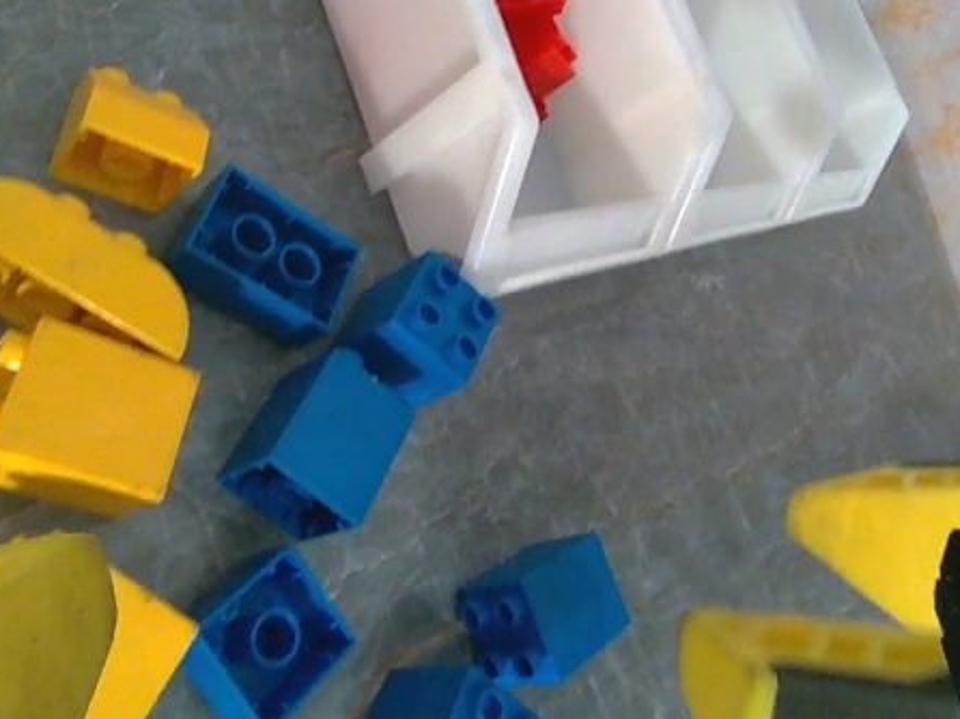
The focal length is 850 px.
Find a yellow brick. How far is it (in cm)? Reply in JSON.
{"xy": [76, 420], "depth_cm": 18.5}
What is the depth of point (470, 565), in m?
0.28
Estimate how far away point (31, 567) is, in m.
0.08
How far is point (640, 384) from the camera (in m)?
0.37
